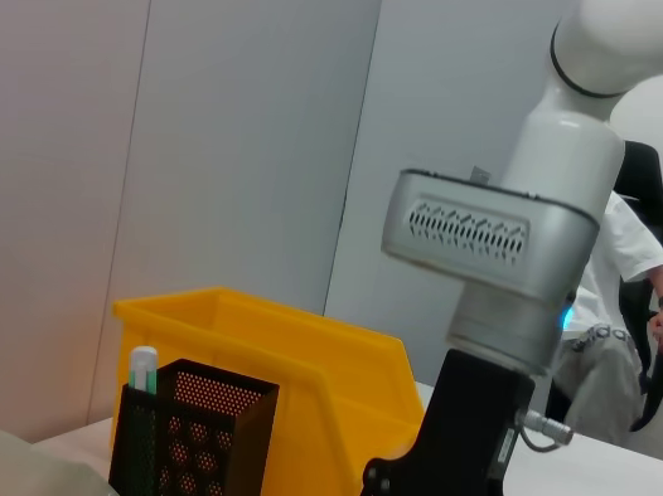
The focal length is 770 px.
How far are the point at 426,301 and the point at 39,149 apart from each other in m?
0.665

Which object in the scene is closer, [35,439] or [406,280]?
[35,439]

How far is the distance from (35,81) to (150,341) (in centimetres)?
19.8

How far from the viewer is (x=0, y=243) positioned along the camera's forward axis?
0.527 metres

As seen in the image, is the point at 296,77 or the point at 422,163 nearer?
the point at 296,77

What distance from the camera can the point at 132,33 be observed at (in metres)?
0.599

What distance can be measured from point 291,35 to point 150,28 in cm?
23.6

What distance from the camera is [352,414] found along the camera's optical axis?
62.7 centimetres

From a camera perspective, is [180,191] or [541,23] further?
[541,23]

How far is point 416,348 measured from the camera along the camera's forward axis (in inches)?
43.44

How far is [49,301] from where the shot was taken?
0.582 meters

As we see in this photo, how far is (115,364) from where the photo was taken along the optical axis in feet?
2.198

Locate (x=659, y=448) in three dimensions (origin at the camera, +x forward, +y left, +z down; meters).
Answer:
(2.460, -1.037, 0.636)

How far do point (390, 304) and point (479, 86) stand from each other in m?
0.325

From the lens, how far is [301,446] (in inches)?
20.12

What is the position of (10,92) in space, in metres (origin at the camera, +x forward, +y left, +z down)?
(0.507, 0.210, -0.102)

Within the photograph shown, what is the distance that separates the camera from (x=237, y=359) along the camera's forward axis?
0.526m
